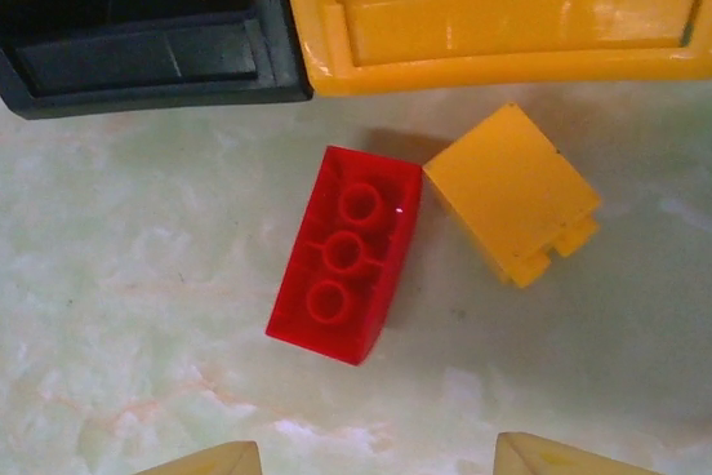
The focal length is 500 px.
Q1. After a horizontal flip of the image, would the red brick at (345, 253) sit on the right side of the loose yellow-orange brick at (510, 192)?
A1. yes

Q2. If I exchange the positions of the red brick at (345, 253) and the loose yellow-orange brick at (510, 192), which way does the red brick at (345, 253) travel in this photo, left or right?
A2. right

